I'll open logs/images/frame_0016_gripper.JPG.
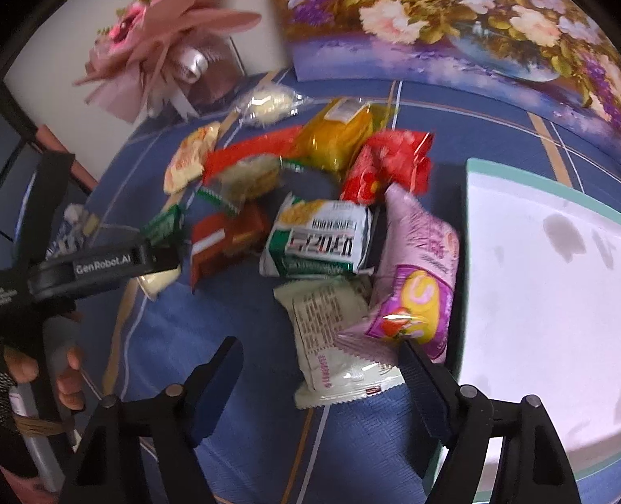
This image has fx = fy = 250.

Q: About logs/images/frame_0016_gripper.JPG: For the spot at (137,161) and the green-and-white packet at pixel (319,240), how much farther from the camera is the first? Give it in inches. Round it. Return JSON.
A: {"result_in": 9}
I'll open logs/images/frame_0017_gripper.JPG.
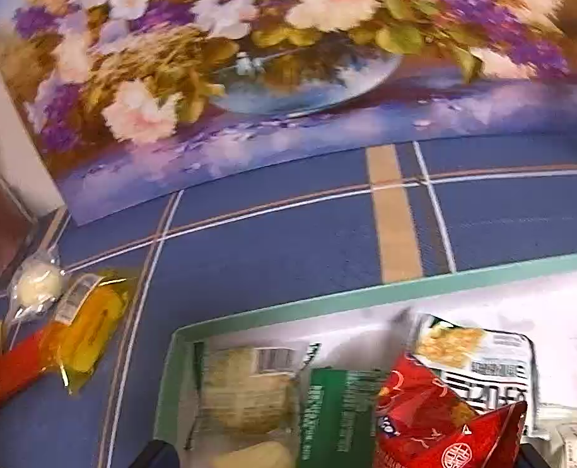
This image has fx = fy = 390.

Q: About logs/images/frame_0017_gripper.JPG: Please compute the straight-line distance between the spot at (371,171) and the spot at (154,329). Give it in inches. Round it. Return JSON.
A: {"result_in": 9}
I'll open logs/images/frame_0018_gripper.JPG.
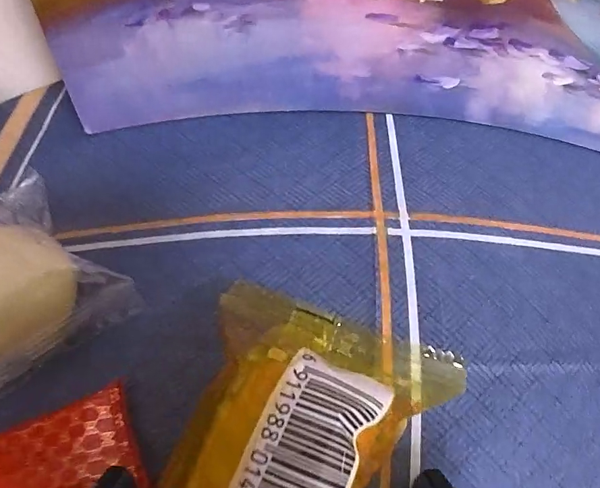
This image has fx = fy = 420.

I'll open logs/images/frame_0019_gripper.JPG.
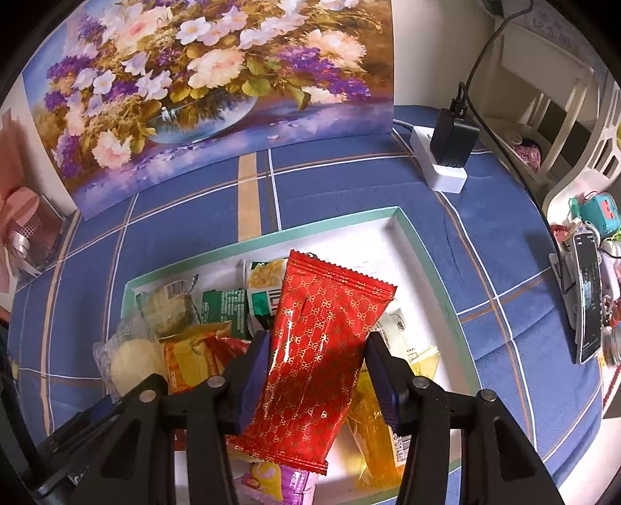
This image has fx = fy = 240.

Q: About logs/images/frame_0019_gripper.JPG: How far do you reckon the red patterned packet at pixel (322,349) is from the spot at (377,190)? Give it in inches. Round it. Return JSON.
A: {"result_in": 9}
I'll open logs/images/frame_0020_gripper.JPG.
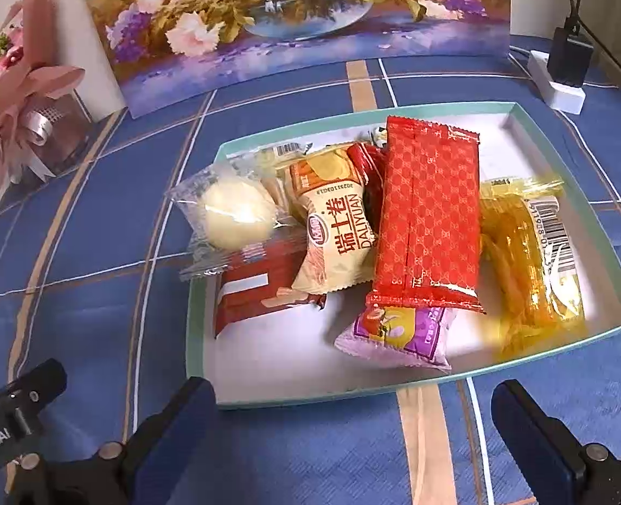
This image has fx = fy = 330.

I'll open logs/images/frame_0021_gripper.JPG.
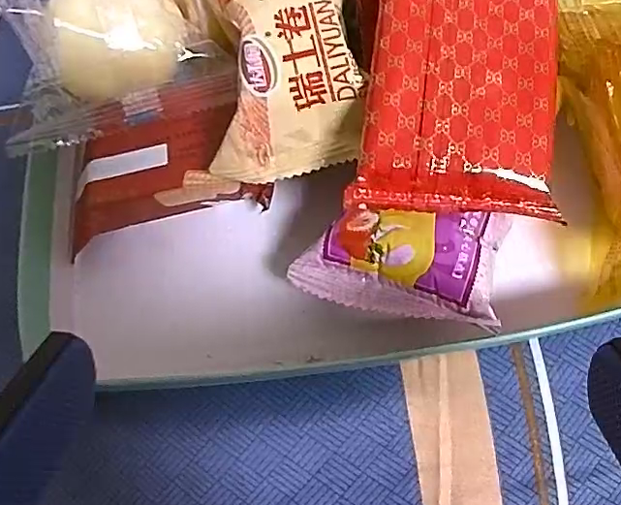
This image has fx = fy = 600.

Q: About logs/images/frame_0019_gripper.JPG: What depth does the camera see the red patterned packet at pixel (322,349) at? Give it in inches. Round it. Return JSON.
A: {"result_in": 4}
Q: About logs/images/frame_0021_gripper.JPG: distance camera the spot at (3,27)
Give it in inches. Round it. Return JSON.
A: {"result_in": 11}
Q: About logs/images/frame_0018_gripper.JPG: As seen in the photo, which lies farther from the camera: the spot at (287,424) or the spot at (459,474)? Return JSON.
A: {"result": "spot at (459,474)"}
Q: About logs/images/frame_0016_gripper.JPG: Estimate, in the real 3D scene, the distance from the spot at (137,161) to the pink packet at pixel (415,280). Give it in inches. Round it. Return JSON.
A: {"result_in": 20}
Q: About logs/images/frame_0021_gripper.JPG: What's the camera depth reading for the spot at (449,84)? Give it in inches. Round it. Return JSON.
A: {"result_in": 6}
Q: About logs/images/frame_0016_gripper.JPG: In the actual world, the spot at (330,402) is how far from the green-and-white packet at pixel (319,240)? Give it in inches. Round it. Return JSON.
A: {"result_in": 4}
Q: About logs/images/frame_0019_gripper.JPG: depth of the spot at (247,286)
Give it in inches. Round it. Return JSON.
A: {"result_in": 7}
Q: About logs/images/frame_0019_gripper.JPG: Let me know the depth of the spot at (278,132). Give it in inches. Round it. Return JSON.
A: {"result_in": 12}
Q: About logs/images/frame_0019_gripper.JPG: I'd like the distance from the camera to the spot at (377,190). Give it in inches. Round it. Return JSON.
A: {"result_in": 10}
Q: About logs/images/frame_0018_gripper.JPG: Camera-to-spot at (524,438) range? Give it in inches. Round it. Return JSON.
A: {"result_in": 4}
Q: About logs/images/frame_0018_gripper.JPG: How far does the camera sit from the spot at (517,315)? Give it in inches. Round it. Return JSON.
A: {"result_in": 5}
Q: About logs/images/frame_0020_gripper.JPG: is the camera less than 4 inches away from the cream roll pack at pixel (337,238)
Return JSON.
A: {"result": false}
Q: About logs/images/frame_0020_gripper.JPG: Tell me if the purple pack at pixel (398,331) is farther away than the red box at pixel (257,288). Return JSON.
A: {"result": false}
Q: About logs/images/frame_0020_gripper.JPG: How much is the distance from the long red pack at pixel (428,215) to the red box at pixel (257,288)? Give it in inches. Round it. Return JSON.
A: {"result_in": 4}
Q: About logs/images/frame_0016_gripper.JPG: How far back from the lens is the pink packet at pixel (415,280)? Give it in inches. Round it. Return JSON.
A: {"result_in": 4}
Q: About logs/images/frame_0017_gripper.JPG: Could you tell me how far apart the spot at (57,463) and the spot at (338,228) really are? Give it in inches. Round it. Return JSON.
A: {"result_in": 11}
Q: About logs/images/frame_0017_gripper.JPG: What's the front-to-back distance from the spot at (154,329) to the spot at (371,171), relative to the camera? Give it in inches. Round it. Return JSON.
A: {"result_in": 2}
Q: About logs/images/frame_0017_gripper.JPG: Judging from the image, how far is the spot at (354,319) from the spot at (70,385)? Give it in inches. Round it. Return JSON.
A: {"result_in": 9}
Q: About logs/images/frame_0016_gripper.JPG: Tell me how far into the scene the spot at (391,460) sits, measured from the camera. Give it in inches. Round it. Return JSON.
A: {"result_in": 4}
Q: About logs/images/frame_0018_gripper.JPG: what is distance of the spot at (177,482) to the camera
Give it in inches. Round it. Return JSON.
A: {"result_in": 3}
